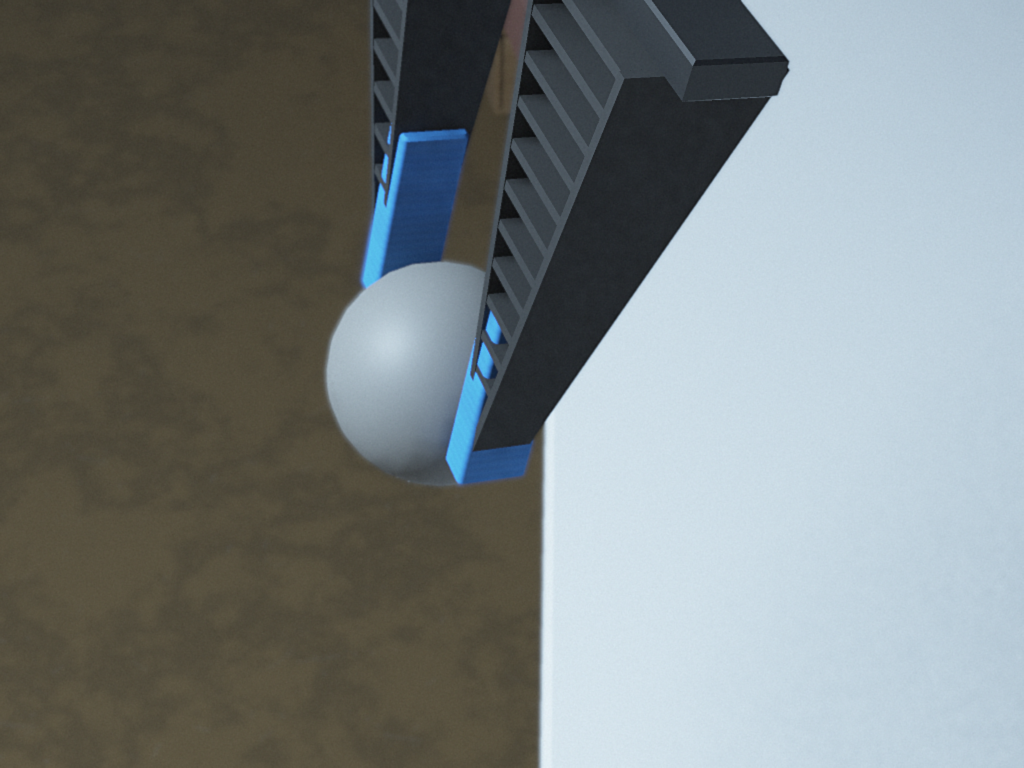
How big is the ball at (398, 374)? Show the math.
True size ≈ 3.6 cm
Opposite edges: (387, 473), (412, 265)
Size in the image = √((412 − 387)² + (473 − 265)²) = 209 px
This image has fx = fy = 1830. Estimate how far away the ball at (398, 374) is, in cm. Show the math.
Distance = focal length × true size ÷ size in the image = 1830 × 3.6 ÷ 209 = 31.5 cm
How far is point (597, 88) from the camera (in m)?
0.234
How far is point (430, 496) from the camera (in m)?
1.519
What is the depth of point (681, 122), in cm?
23.5
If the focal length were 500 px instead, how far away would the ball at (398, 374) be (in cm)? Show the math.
Distance = focal length × true size ÷ size in the image = 500 × 3.6 ÷ 209 = 8.6 cm
